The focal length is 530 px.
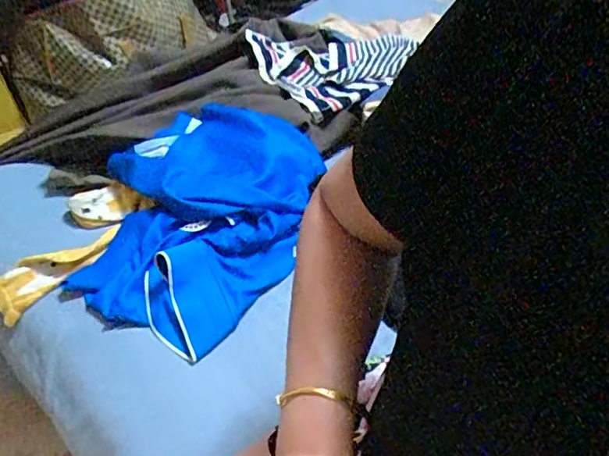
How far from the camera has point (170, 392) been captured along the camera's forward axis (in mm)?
660

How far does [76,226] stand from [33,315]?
6.17 inches

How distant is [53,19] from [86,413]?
129.6 cm

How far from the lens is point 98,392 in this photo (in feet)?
2.192

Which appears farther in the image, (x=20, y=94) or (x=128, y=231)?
(x=20, y=94)

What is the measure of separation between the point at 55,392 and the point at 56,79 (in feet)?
4.097

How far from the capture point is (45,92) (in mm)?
1711

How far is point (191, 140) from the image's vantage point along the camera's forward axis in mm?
851

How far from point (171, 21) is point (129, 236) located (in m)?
1.125

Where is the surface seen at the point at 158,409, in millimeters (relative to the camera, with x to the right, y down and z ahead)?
(-177, 220, 647)

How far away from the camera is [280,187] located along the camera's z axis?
825 millimetres

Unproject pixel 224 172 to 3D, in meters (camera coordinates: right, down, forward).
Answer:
(-0.123, -0.085, 0.819)

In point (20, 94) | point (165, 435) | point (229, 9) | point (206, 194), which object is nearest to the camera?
point (165, 435)

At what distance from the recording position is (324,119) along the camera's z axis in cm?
92.8

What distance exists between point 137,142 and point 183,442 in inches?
18.80

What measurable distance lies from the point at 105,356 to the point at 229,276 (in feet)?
0.627

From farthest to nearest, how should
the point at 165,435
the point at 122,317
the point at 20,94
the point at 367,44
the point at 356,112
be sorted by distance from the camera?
the point at 20,94 → the point at 367,44 → the point at 356,112 → the point at 122,317 → the point at 165,435

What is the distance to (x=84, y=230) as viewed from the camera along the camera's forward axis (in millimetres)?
849

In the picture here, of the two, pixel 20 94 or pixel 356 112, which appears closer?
pixel 356 112

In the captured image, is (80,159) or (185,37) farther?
(185,37)

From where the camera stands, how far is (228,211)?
31.41 inches

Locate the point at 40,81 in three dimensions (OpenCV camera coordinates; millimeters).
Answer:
(-837, -465, 1693)

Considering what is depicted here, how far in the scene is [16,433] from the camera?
3.815 feet
